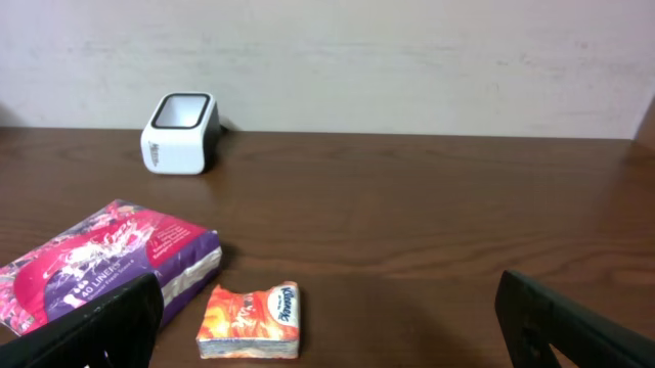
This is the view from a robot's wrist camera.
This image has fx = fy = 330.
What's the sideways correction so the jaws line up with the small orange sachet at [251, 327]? Left 5.2 cm
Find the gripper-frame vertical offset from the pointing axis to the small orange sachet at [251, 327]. Down 11.8 cm
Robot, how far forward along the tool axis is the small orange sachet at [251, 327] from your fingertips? 9.7 cm
